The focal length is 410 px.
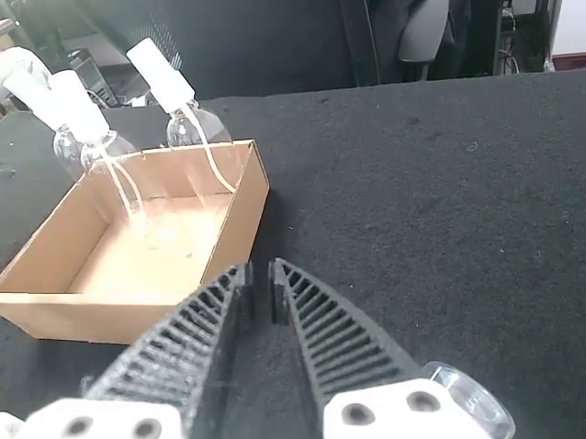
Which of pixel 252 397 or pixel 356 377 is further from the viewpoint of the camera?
pixel 252 397

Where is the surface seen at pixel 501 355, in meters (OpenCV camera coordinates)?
(0.117, 0.076, 0.231)

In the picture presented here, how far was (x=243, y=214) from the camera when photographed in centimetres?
32.7

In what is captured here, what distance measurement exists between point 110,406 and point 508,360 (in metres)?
0.219

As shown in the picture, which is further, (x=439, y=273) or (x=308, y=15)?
(x=308, y=15)

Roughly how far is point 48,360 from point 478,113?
410mm

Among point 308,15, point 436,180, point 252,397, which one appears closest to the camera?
point 252,397

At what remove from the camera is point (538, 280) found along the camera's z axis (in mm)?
255

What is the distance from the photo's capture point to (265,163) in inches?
16.20

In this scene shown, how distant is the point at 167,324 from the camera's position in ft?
0.328

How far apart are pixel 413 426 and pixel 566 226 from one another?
25.8 cm

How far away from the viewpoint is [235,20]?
1.950 ft

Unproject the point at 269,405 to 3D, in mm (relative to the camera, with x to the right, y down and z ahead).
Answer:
(-14, 109, 243)

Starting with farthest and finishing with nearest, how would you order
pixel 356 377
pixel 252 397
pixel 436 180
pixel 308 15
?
1. pixel 308 15
2. pixel 436 180
3. pixel 252 397
4. pixel 356 377

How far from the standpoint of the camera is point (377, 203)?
334 millimetres

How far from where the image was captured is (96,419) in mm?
73

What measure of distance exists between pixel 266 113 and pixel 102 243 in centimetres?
22.8

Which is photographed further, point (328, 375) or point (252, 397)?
point (252, 397)

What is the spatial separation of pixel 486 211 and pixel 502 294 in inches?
2.68

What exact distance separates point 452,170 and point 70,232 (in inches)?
12.83

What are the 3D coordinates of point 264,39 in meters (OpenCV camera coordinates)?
(-0.040, -0.257, 0.595)

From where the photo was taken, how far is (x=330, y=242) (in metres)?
0.320

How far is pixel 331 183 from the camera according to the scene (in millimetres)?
364
